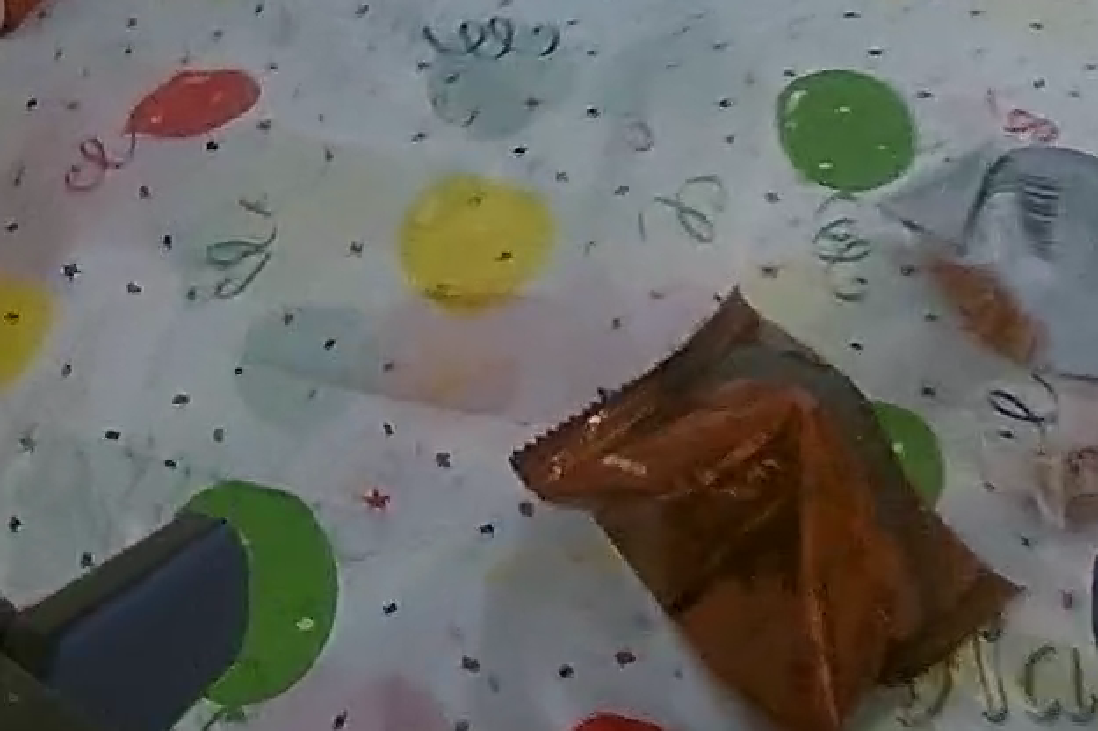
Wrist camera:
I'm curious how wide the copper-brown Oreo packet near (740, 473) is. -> ~5.8 cm
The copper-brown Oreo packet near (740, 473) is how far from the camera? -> ~24.9 cm
